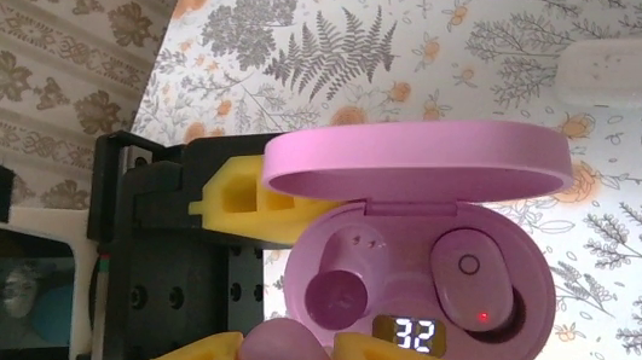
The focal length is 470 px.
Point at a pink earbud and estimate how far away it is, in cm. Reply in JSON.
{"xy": [475, 290], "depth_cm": 9.9}
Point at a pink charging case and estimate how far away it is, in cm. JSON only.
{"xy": [370, 271], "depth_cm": 11.1}
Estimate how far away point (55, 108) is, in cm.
66.2
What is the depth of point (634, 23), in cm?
31.1
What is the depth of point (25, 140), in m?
0.644
